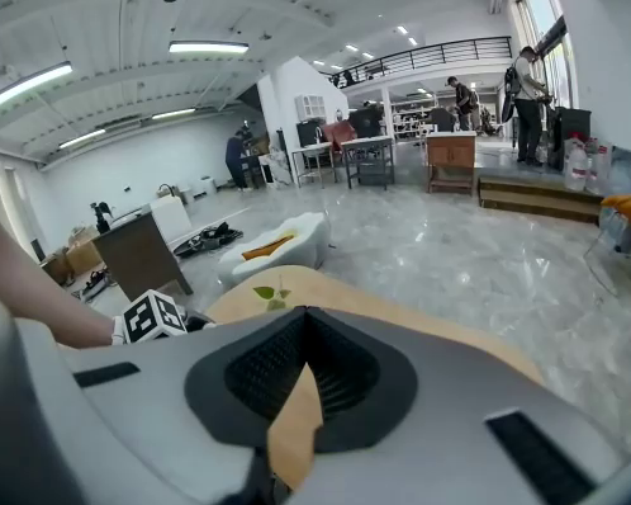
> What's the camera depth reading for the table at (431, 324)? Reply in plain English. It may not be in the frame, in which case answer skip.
The table at (431, 324) sits 0.49m from the camera.
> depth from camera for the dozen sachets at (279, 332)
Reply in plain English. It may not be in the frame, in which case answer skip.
skip
